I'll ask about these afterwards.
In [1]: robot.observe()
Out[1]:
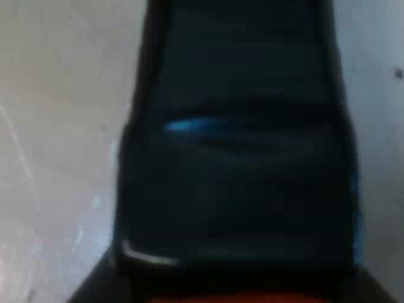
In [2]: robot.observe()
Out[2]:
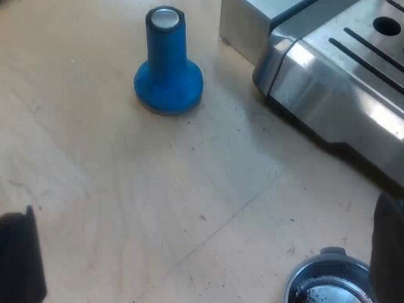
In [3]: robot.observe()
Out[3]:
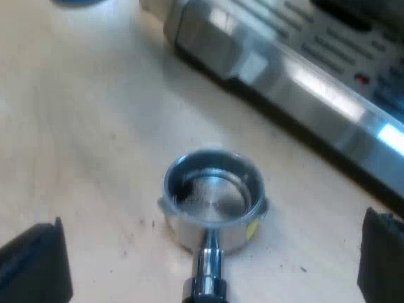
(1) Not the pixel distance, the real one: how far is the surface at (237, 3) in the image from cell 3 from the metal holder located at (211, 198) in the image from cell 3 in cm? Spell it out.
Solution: Sixteen centimetres.
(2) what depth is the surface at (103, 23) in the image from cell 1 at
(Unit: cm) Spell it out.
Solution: Thirteen centimetres.
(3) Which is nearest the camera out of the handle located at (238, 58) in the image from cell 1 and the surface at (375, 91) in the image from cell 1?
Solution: The handle located at (238, 58) in the image from cell 1.
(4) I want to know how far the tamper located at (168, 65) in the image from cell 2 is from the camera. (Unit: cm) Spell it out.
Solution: Thirty-two centimetres.
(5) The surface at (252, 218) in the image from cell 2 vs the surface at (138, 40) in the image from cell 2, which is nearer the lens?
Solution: The surface at (252, 218) in the image from cell 2.
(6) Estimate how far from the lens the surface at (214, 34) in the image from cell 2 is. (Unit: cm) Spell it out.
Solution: Forty centimetres.
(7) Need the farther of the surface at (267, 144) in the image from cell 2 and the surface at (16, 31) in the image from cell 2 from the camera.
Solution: The surface at (16, 31) in the image from cell 2.
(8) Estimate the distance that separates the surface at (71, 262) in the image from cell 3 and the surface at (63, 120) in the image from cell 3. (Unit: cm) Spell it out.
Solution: Eleven centimetres.
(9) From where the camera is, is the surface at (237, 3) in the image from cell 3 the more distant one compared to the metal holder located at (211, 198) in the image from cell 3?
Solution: Yep.
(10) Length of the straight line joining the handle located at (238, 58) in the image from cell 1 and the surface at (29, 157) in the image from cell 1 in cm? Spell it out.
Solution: Six centimetres.
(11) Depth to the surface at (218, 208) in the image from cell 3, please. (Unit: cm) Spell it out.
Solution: Twenty-seven centimetres.
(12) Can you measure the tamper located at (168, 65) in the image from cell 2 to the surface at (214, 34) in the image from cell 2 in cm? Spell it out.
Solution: Nine centimetres.
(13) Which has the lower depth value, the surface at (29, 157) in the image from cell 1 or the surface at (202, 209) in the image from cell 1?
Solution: The surface at (202, 209) in the image from cell 1.
